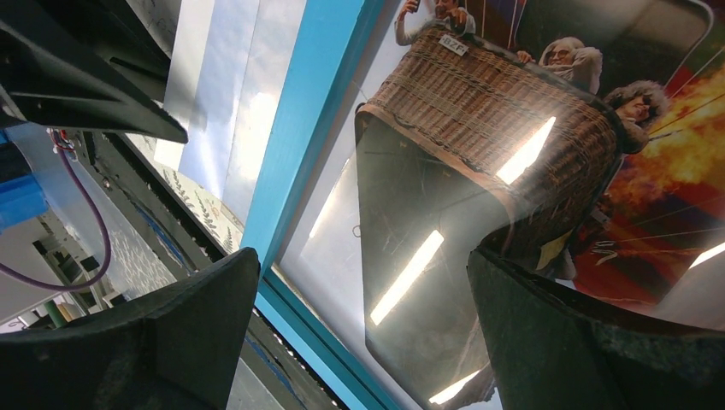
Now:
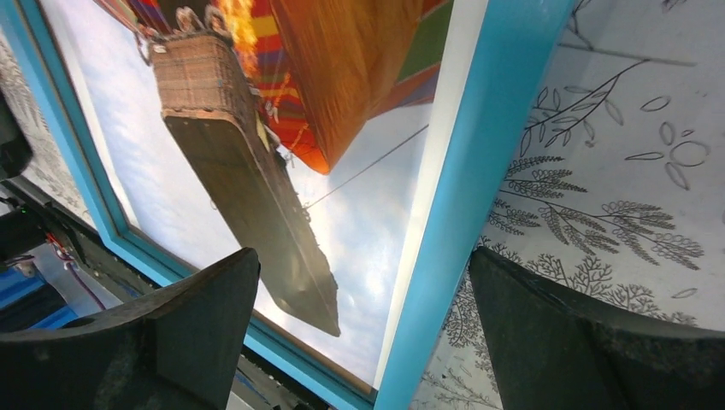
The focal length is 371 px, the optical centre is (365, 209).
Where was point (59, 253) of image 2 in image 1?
[55, 137]
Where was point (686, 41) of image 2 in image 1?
out of view
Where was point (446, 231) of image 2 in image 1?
out of view
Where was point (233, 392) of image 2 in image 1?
[254, 373]
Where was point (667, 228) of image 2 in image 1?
out of view
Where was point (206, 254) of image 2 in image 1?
[351, 289]
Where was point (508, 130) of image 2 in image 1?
out of view
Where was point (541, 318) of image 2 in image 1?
on the gripper
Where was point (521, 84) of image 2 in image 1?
out of view
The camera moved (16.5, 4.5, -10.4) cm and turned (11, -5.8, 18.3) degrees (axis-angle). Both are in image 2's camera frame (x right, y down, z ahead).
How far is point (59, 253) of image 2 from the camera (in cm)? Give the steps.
Same point in image 1: (55, 137)
Lens distortion: small
With the camera's turn undone = (55, 137) rotated by (-11, 5.8, -18.3) degrees = (117, 298)
Disparity in x = 117 − 59 = 58 px
Pixels from centre = 117 − 365 = -248 px
Depth = (focal length × move right − pixels from centre × move ahead) ÷ disparity = (371 × 16.5 − (-248) × (-10.4)) ÷ 58 = (6121.5 − 2579.2) ÷ 58 = 3542.3 ÷ 58 = 61.1 cm
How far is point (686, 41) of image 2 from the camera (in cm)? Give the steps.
Same point in image 1: out of view, so can't triangulate
Depth ≈ 9.4 cm
